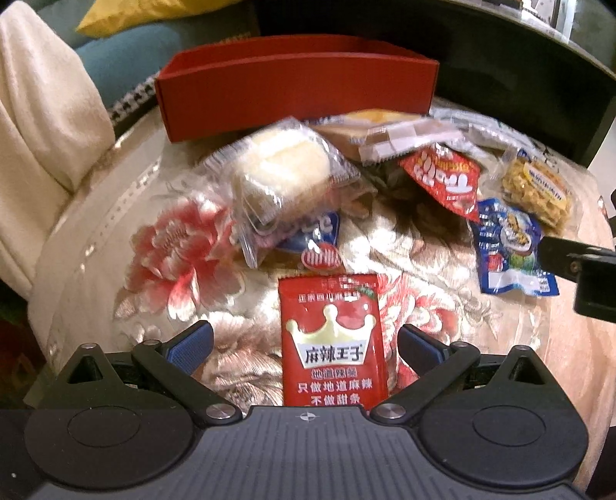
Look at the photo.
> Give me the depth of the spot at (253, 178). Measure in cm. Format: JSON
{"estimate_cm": 14.8}
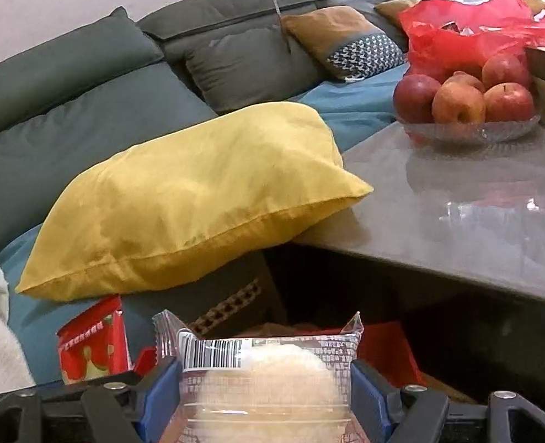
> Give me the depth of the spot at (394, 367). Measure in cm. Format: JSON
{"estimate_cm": 38.9}
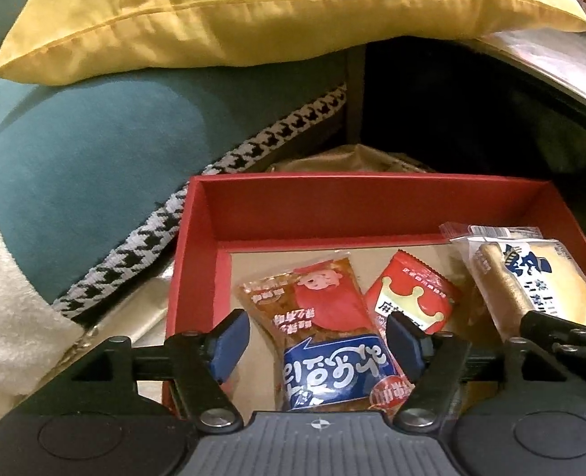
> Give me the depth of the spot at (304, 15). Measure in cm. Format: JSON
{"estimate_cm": 15.1}
